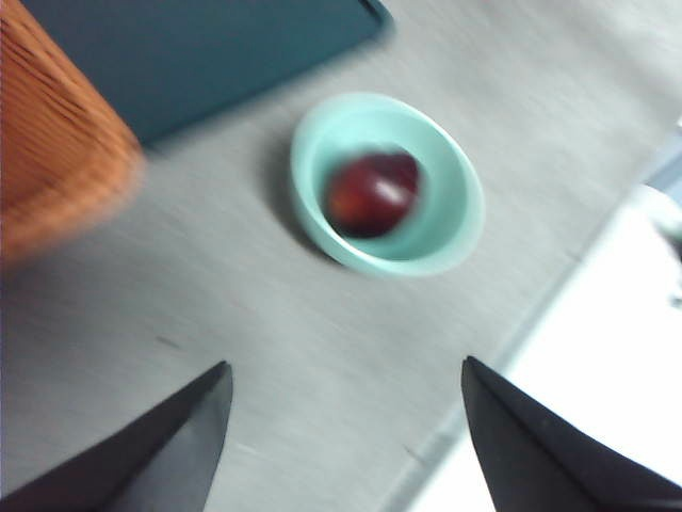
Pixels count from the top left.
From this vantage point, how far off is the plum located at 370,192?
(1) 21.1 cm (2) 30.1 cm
(2) 30.1 cm
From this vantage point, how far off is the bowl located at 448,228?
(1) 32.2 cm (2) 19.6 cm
(1) 32.2 cm
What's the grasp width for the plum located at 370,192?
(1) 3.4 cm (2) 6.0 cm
(2) 6.0 cm
